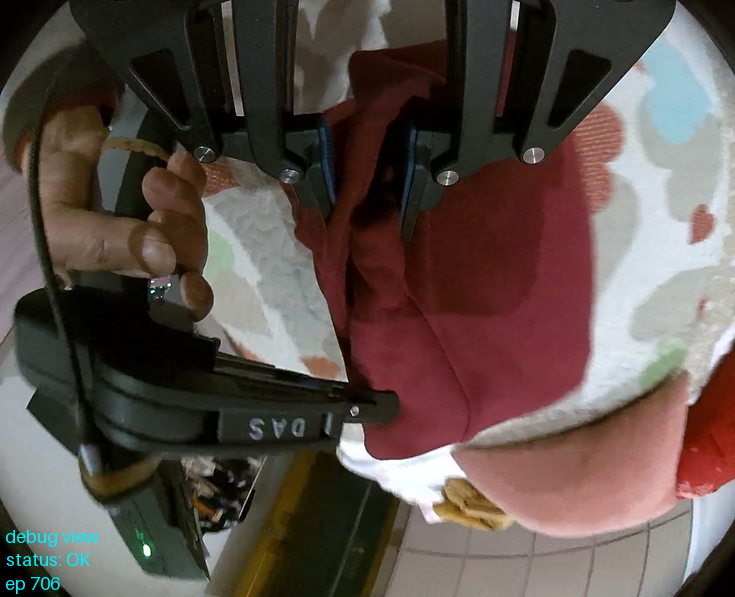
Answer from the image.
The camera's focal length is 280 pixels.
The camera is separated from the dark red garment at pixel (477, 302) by 13.4 centimetres.
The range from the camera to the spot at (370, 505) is 235.3 centimetres.
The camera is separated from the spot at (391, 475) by 63.3 centimetres.
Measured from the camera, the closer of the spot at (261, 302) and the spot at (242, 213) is the spot at (242, 213).
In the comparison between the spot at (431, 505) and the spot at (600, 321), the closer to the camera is the spot at (600, 321).
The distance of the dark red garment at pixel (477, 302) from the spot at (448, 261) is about 2.6 centimetres.
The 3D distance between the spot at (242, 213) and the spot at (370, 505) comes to 308.9 centimetres.
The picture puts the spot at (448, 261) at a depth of 12.7 centimetres.
